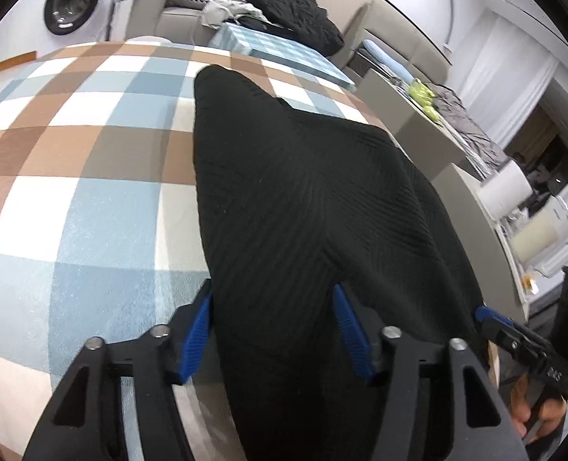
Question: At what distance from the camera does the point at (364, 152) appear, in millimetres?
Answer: 251 millimetres.

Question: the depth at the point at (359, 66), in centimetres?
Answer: 199.8 centimetres.

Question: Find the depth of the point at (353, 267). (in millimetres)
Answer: 157 millimetres.

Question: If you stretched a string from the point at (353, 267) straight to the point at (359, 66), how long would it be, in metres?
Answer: 2.647 metres.

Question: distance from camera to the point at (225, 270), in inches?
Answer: 5.0 inches.

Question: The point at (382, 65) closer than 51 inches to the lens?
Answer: No.

